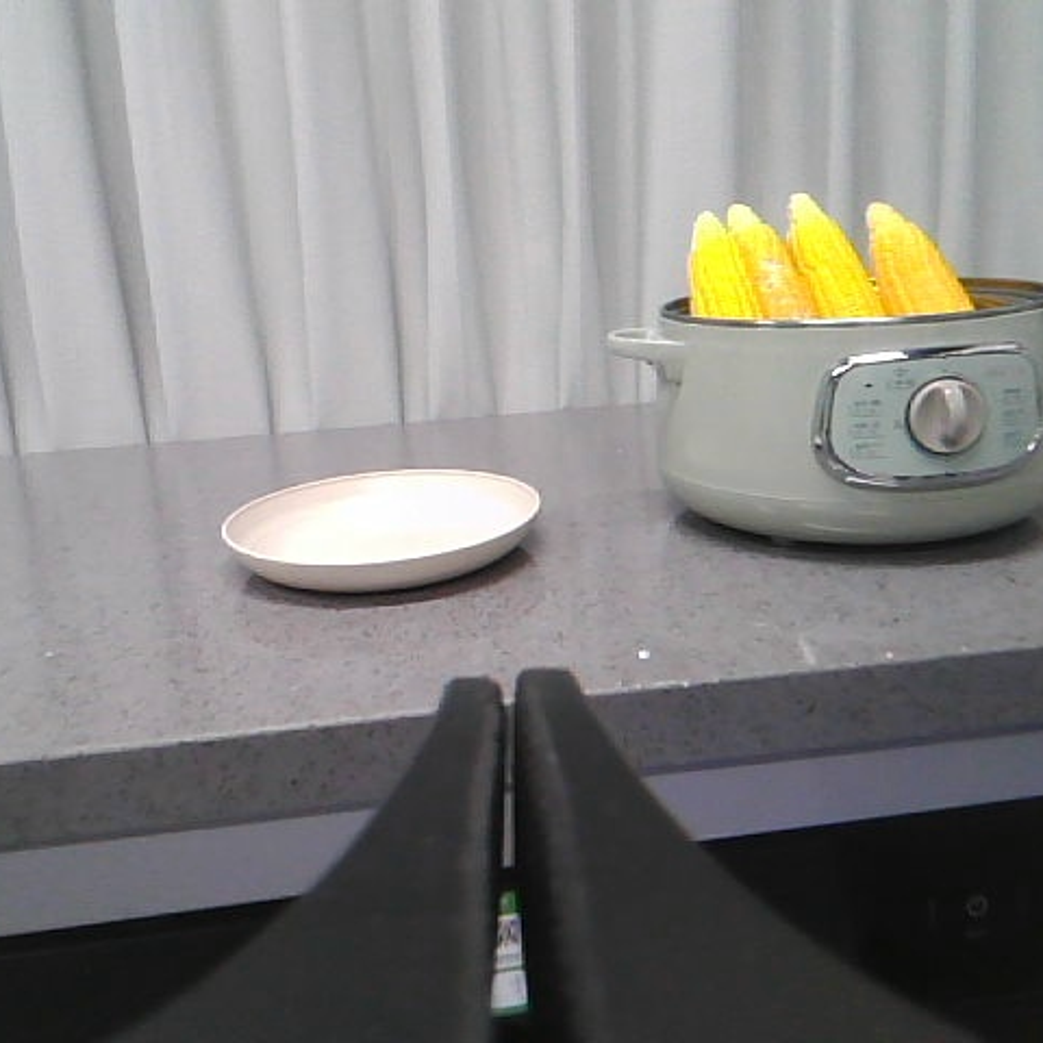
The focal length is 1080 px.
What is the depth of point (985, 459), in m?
0.574
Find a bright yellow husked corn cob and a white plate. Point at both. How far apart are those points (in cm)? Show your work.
Bright yellow husked corn cob: at (915, 281), depth ≈ 70.8 cm
White plate: at (381, 531), depth ≈ 69.5 cm
Gap across the image ≈ 38.3 cm
Depth gap = 70.8 − 69.5 = 1.3 cm
Distance = √(gap across the image² + depth gap²) = √(38.3² + 1.3²) = 38.3 cm
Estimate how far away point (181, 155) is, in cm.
99.9
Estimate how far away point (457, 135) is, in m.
1.013
